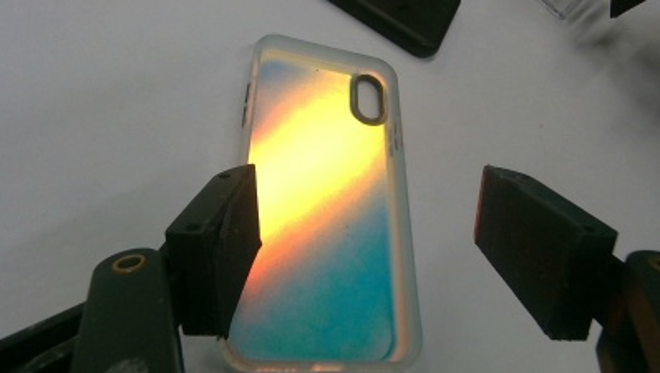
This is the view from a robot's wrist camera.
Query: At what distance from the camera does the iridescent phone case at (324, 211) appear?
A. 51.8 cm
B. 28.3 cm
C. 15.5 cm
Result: C. 15.5 cm
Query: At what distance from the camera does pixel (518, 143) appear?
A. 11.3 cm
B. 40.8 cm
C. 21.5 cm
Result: C. 21.5 cm
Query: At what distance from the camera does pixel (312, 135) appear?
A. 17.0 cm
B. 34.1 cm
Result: A. 17.0 cm
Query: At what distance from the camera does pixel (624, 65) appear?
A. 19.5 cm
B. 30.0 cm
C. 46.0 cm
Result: B. 30.0 cm
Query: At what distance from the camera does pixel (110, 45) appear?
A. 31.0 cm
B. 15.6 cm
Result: B. 15.6 cm
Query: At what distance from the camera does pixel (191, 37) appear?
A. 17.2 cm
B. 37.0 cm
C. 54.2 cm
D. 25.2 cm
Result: A. 17.2 cm
